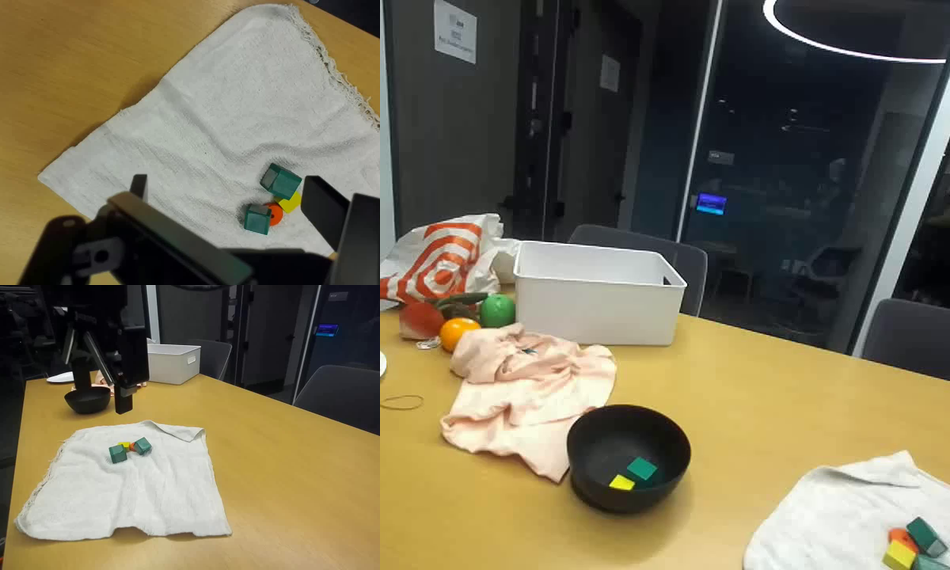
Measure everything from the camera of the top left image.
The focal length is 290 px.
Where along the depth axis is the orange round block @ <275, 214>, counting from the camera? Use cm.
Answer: roughly 44.9 cm
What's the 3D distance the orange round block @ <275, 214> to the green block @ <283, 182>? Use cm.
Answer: roughly 6.4 cm
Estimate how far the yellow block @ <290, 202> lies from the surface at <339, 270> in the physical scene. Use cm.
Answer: roughly 38.1 cm
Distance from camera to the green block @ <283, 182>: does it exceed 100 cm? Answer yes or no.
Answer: no
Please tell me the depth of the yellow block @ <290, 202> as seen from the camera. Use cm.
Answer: roughly 44.9 cm
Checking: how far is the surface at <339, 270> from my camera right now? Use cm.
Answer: roughly 8.7 cm
